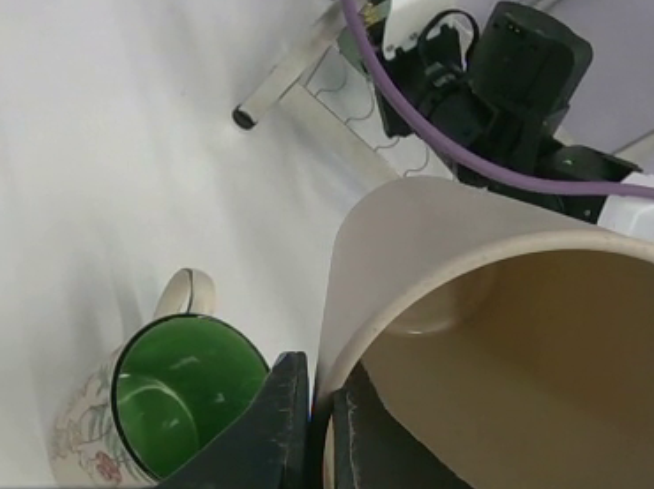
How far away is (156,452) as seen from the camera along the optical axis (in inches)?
17.43

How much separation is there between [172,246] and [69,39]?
189mm

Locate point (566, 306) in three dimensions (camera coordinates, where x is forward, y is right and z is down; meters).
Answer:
(0.183, 0.063, 0.017)

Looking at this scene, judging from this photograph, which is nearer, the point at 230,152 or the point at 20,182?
the point at 20,182

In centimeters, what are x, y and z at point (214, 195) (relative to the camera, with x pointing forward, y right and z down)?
(57.7, -9.4, -4.1)

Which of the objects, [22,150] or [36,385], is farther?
[22,150]

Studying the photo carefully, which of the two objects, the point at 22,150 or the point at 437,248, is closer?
the point at 437,248

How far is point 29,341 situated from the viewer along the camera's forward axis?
433 mm

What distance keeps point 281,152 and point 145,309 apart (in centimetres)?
22.1

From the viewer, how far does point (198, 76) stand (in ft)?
2.051

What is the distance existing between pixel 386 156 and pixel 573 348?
0.489 metres

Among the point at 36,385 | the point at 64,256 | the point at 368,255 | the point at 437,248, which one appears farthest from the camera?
the point at 64,256

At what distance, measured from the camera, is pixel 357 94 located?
65.3 cm

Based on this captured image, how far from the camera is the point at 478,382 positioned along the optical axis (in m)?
0.202

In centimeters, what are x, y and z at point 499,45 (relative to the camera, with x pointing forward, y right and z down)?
(45.0, 11.0, -12.7)

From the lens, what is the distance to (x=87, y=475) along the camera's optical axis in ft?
1.218

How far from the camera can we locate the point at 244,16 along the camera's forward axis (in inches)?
27.51

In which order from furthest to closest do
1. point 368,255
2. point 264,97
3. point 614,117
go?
point 614,117 > point 264,97 > point 368,255

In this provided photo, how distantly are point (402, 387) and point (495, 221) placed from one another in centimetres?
8.8

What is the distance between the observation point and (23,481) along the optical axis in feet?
1.301

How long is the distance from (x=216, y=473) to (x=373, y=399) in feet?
0.121

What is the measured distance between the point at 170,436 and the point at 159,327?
114 mm

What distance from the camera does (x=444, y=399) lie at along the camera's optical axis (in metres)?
0.199
